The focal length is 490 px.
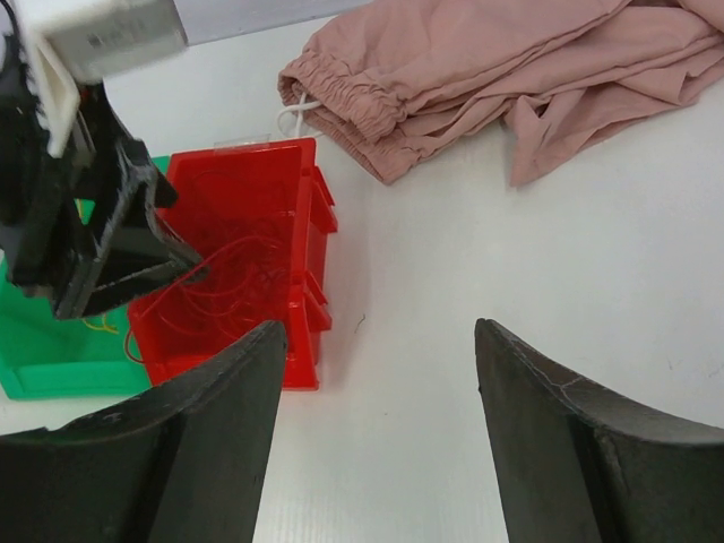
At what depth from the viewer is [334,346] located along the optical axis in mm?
369

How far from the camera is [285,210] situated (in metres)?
0.43

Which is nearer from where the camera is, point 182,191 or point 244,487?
point 244,487

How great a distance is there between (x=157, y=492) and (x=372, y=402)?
0.28 metres

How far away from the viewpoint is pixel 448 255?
38.4cm

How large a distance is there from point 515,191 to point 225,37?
16.41 inches

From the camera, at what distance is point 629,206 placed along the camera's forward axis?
369 mm

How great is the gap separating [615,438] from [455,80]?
37.4 centimetres

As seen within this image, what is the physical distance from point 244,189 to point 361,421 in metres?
0.21

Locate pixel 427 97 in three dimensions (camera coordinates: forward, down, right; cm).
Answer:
(39.2, -14.0, 5.3)

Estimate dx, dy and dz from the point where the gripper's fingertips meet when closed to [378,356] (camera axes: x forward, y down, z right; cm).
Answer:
(20.8, 4.5, 0.8)

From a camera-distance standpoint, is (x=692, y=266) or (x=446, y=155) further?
(x=446, y=155)

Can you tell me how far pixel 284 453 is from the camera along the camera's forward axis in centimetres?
33.9

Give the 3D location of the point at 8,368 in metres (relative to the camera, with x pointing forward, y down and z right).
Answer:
(0.363, 0.070, -0.257)

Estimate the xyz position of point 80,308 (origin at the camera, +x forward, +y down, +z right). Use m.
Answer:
(0.242, 0.018, -0.136)

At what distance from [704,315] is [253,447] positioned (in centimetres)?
32.8

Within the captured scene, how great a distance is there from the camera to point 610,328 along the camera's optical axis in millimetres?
328

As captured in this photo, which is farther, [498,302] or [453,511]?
[498,302]

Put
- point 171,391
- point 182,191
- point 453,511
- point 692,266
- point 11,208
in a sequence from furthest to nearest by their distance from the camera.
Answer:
1. point 182,191
2. point 692,266
3. point 453,511
4. point 11,208
5. point 171,391

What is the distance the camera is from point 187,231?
388 millimetres

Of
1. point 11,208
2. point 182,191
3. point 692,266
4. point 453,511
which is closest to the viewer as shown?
point 11,208

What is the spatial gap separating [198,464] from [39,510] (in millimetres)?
33

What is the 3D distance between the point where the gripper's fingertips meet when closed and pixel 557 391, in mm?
69

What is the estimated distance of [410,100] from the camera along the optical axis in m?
0.40

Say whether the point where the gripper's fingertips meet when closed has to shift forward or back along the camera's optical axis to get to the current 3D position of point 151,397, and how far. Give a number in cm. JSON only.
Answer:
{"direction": "back", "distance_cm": 6.0}

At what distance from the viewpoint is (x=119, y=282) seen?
0.837 ft

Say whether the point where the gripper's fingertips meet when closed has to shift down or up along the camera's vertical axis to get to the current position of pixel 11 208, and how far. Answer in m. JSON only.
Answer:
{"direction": "up", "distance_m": 0.043}
